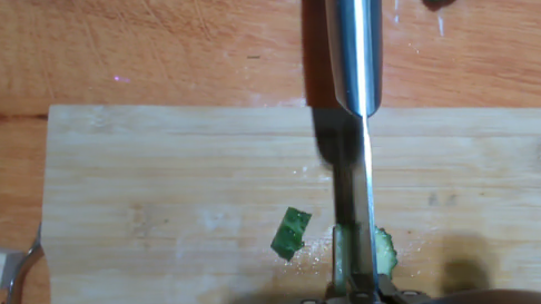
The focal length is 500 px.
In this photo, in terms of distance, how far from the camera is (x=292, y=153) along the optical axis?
10.94 inches

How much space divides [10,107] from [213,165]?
0.129 m

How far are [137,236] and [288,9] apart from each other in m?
0.160

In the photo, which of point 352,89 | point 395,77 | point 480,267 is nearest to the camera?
point 352,89

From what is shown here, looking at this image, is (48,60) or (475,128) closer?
(475,128)

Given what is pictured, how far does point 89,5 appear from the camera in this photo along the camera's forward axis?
0.313 meters

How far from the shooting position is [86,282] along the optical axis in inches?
10.67

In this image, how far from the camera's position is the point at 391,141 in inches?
10.91

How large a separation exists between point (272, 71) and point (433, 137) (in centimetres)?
10.1

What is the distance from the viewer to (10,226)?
0.293 meters

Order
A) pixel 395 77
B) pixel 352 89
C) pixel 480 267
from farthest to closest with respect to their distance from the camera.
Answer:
pixel 395 77
pixel 480 267
pixel 352 89

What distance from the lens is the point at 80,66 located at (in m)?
0.307

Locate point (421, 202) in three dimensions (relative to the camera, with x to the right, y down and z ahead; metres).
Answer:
(0.082, 0.027, 0.272)

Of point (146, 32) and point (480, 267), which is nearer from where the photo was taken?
point (480, 267)

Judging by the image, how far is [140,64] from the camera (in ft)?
1.003

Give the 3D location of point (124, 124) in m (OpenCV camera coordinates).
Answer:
(-0.082, -0.015, 0.284)

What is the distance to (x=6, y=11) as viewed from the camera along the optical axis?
12.33 inches

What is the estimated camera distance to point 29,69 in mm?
307

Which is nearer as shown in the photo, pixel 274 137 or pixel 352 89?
pixel 352 89

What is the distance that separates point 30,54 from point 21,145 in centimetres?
5.5

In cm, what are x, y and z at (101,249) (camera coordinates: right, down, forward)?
(-9.1, 5.3, 27.3)

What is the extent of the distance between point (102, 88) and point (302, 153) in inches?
4.96

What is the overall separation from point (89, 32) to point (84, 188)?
0.318ft
